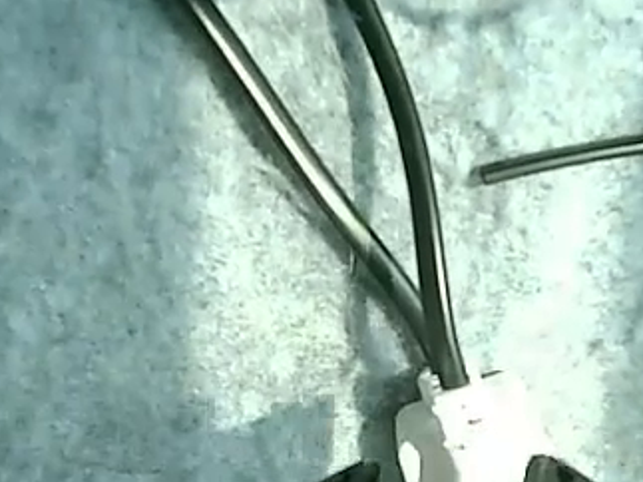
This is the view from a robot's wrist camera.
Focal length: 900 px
### If you stretched a string from the point at (x=642, y=287) straight to the point at (x=78, y=417), how long would it be, in millimeters?
118 millimetres

### If you measured straight from the point at (x=436, y=92) to the point at (x=462, y=194) with a ruler, what would you get, in millimeters?
20 millimetres

### Range to the point at (x=48, y=158), in millimeters?
173 millimetres

